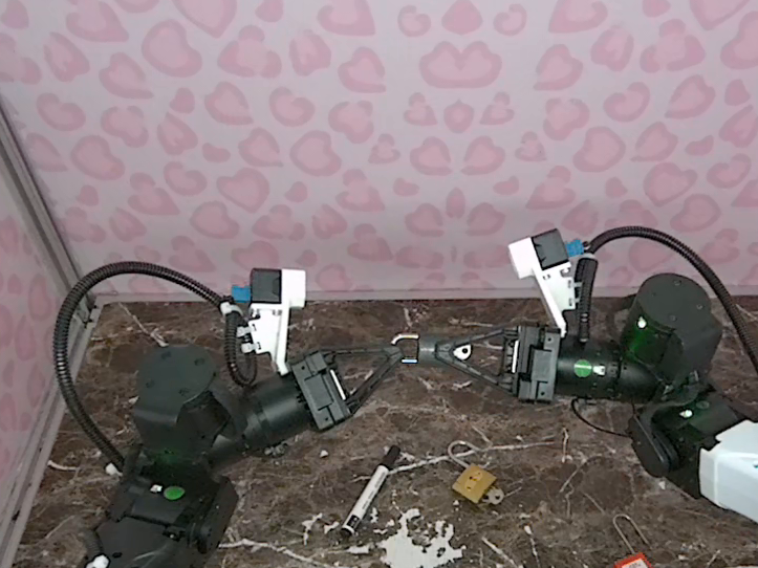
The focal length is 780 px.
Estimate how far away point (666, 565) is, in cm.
93.7
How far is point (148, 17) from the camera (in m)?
0.930
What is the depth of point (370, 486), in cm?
100.2
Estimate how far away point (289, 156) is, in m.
1.082
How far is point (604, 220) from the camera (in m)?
1.170
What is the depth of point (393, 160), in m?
1.083
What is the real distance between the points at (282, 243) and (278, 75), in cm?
27.2
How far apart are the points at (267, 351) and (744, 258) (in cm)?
85.7
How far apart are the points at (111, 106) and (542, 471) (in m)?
0.733
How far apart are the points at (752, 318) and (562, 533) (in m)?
0.496
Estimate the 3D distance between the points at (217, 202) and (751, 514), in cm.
83.9
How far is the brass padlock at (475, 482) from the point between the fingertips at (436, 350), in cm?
35.0
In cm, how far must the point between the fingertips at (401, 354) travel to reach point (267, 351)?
11.7
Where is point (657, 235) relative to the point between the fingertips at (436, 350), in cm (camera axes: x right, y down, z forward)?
20.2, -10.5, 1.7
